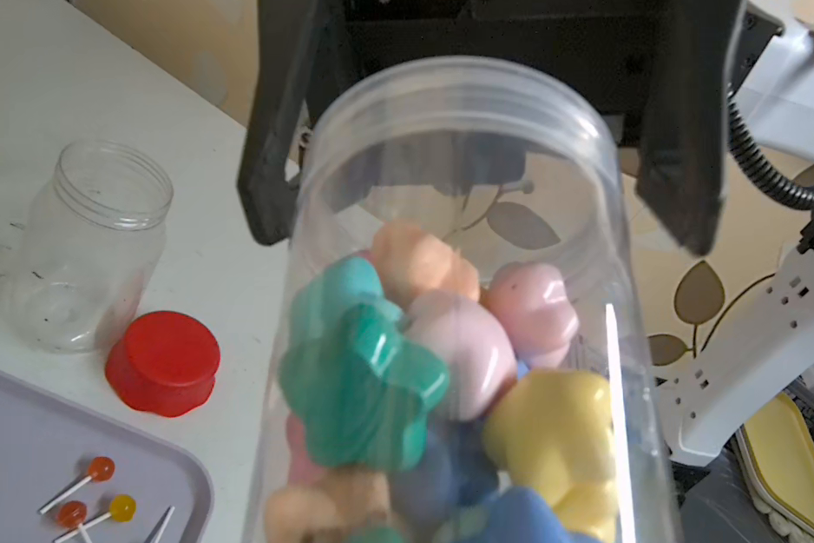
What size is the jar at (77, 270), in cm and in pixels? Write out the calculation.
Real span ≈ 13.8 cm
Opposite edges: (45, 347), (130, 148)
Span in pixels = √((130 - 45)² + (347 - 148)²) = 216 px
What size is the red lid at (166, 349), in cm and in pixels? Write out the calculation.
Real span ≈ 7.0 cm
Opposite edges: (151, 411), (175, 312)
Span in pixels = √((175 - 151)² + (411 - 312)²) = 102 px
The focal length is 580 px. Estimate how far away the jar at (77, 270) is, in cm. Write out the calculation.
Distance from the camera = focal length × real span / span in pixels = 580 × 13.8 / 216 = 37.1 cm
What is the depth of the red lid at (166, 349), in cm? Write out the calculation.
Distance from the camera = focal length × real span / span in pixels = 580 × 7.0 / 102 = 39.8 cm
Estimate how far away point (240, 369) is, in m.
0.479
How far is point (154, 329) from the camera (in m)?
0.420
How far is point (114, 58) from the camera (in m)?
0.632
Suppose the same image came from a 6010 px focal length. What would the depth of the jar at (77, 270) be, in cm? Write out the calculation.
Distance from the camera = focal length × real span / span in pixels = 6010 × 13.8 / 216 = 384.0 cm
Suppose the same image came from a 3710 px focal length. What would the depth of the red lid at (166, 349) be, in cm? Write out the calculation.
Distance from the camera = focal length × real span / span in pixels = 3710 × 7.0 / 102 = 254.6 cm
